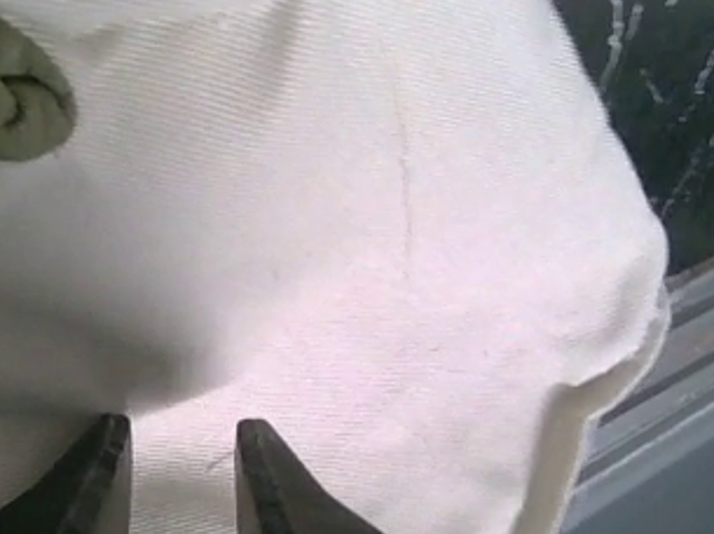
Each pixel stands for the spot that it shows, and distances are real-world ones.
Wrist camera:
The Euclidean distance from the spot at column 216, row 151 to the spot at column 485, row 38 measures 5 cm.
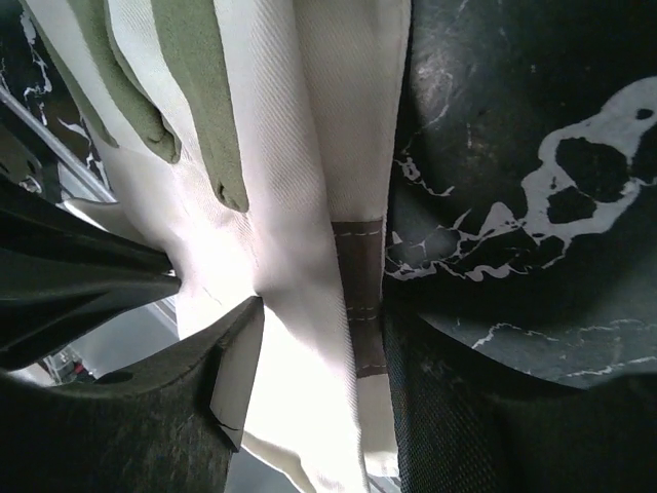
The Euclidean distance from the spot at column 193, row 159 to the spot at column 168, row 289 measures 9 cm.
